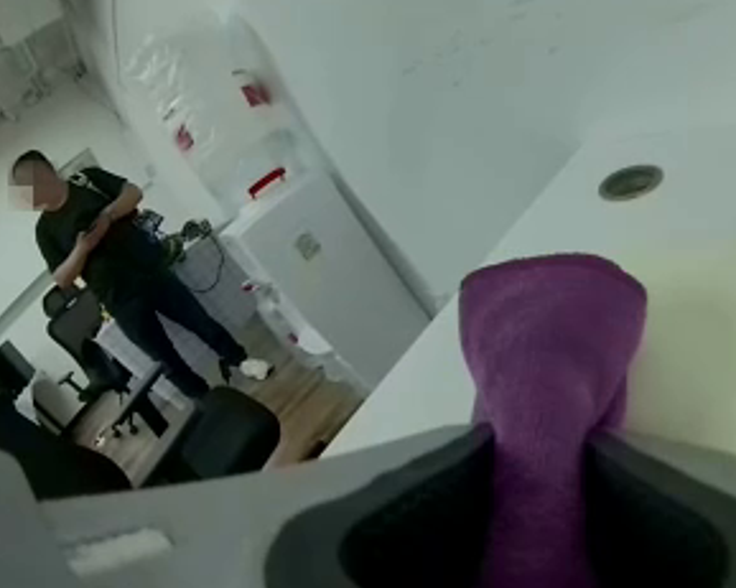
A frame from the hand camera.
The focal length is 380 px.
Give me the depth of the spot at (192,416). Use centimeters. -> 100.0 cm.
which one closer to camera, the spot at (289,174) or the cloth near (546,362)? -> The cloth near (546,362).
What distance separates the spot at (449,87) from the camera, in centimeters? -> 54.3 cm.
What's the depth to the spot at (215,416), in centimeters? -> 112.8 cm.
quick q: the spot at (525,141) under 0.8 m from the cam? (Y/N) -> Y.
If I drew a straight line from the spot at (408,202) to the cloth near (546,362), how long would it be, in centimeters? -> 81.1 cm.
